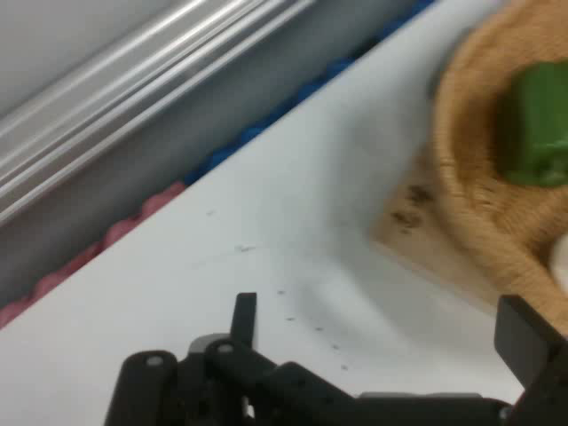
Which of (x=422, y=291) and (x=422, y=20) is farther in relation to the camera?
(x=422, y=20)

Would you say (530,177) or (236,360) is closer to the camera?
(236,360)

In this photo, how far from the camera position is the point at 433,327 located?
13.15 inches

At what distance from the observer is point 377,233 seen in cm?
35.3

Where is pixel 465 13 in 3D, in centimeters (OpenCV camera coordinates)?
(13.9, -15.3, 41.6)

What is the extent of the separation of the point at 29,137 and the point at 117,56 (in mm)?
84

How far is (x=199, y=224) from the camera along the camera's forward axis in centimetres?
36.9

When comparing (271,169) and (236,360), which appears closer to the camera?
(236,360)

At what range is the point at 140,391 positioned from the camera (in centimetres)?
10.9

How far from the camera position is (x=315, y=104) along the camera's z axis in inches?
15.55

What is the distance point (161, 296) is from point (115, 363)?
0.049m

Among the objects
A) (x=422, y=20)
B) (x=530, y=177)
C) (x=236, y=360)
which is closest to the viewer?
(x=236, y=360)

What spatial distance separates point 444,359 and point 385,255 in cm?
7.2

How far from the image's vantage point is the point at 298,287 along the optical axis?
0.348 metres

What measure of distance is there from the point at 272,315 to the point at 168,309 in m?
0.068

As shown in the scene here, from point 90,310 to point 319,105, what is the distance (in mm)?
213

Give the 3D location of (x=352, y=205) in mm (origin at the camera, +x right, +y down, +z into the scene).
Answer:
(46, -5, 365)

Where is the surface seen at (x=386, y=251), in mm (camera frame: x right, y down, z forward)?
(66, 26, 349)

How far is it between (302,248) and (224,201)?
64mm

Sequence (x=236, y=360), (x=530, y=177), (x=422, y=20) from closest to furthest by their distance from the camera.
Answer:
1. (x=236, y=360)
2. (x=530, y=177)
3. (x=422, y=20)

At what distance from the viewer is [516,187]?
1.140ft

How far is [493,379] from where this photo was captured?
322 mm

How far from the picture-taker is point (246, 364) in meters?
0.123
